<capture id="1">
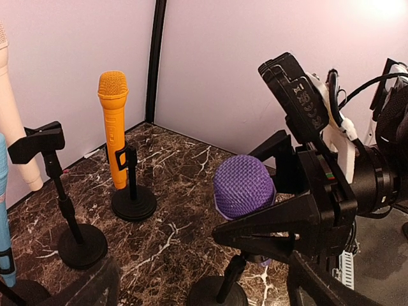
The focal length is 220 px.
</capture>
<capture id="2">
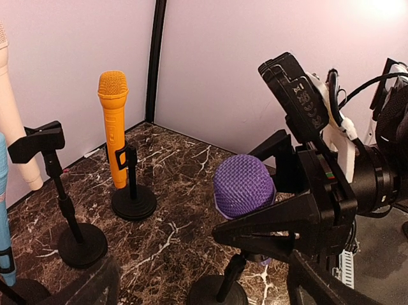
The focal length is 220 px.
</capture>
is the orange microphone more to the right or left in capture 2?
left
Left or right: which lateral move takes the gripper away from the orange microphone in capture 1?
right
